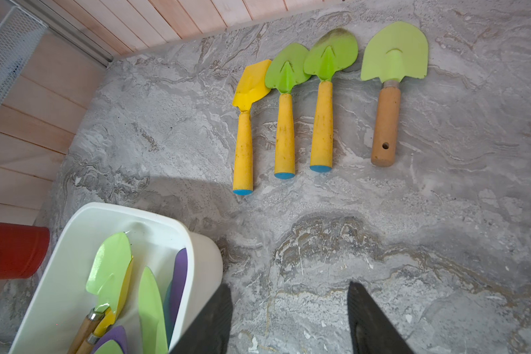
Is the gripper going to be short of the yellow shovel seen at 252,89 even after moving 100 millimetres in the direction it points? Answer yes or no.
Yes
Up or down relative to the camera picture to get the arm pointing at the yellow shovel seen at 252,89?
Should be up.
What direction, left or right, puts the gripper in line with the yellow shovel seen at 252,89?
Left, I think.
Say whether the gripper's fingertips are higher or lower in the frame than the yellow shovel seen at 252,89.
In the frame, the gripper's fingertips appear lower than the yellow shovel seen at 252,89.
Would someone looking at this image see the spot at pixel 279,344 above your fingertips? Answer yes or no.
No.
